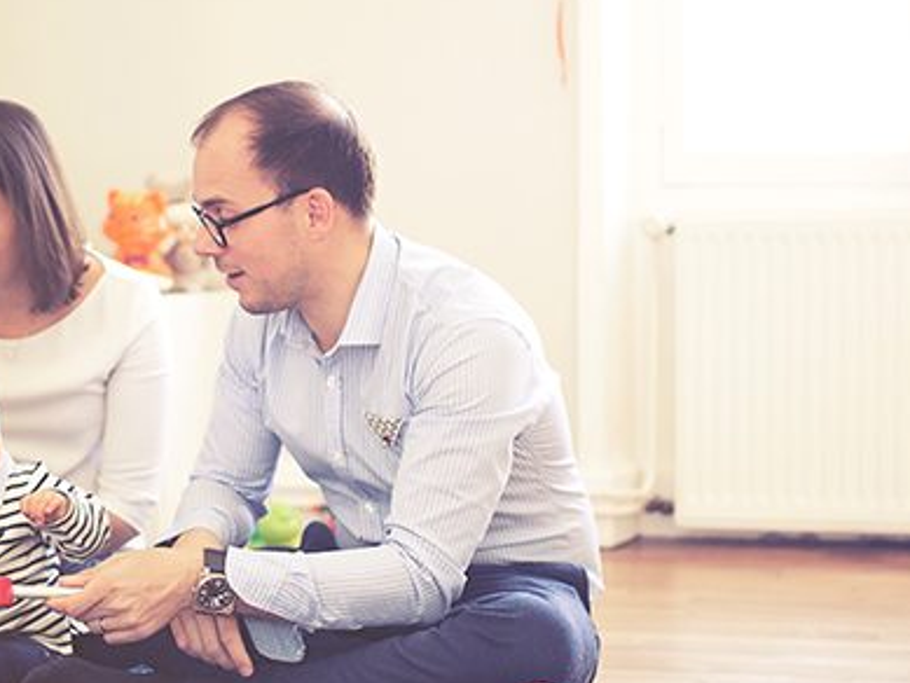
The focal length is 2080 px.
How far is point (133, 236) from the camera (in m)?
3.62
